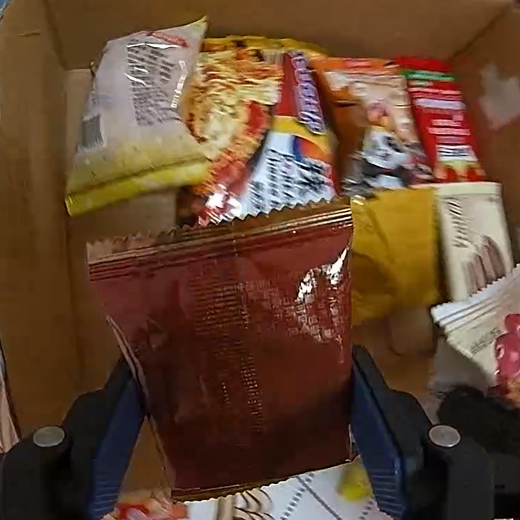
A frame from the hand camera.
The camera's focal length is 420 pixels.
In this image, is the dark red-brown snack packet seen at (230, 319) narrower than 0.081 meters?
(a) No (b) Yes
(b)
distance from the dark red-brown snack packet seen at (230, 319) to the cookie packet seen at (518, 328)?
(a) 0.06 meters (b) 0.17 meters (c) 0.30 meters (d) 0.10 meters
(d)
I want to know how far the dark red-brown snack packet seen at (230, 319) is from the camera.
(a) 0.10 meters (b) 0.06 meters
(a)
